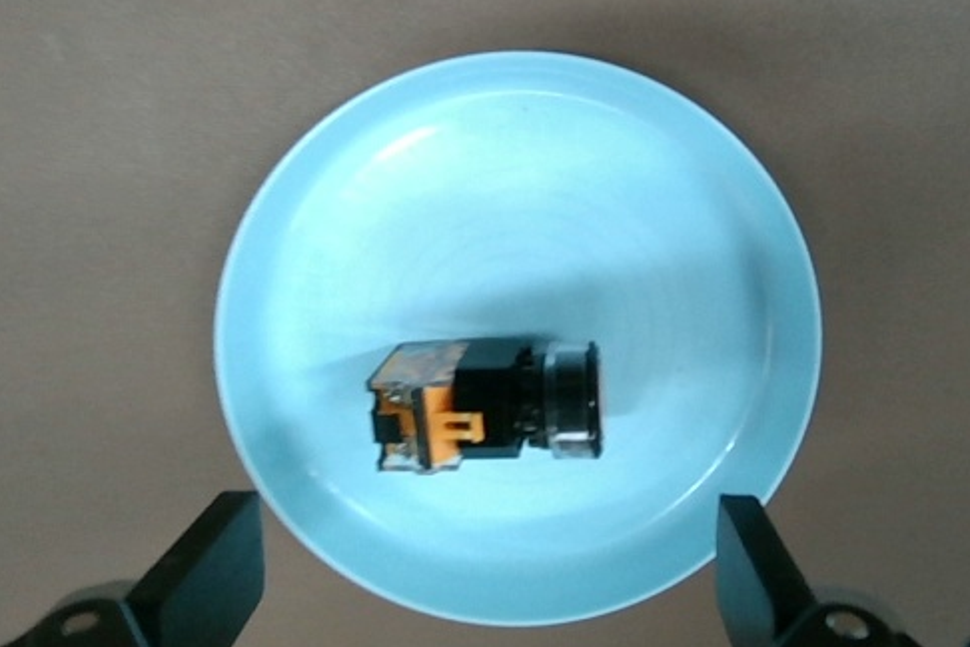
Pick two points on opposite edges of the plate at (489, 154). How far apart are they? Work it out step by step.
Physical size ≈ 18.5 cm
Edges: (307, 547), (725, 129)
Apparent size = √((725 - 307)² + (547 - 129)²) = 591 px
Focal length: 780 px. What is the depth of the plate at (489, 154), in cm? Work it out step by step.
Distance from the camera = focal length · physical size / apparent size = 780 · 18.5 / 591 = 24.4 cm
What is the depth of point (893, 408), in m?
0.263
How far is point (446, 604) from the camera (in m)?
0.257
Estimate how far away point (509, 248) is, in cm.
24.4
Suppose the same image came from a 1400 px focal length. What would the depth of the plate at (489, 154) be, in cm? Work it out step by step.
Distance from the camera = focal length · physical size / apparent size = 1400 · 18.5 / 591 = 43.8 cm
